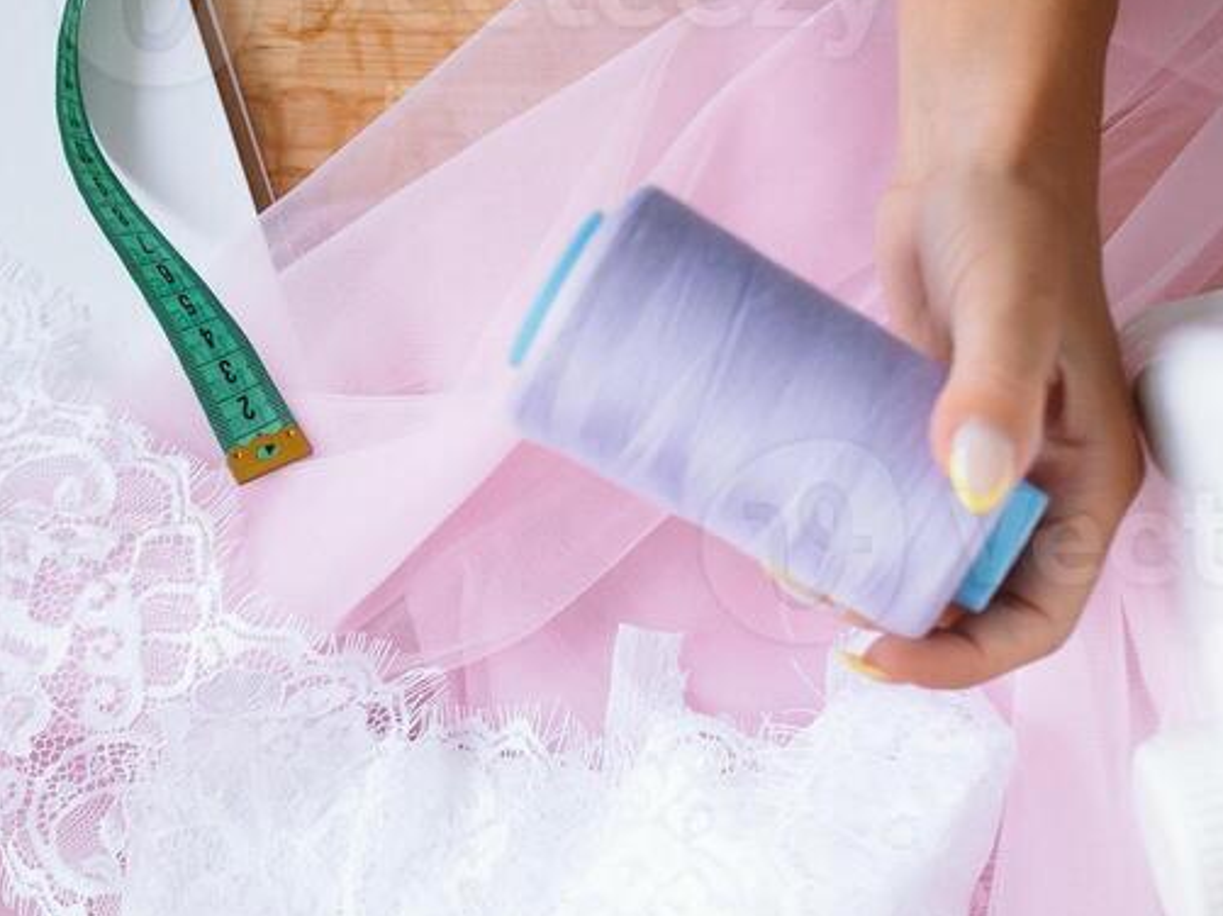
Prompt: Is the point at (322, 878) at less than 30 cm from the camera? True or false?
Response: False

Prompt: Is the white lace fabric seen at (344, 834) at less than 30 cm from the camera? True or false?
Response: False

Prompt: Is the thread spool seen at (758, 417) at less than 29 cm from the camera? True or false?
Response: False

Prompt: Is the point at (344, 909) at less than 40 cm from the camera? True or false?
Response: False

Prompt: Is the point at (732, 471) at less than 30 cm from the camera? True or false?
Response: False

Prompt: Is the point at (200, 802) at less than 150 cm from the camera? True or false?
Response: True

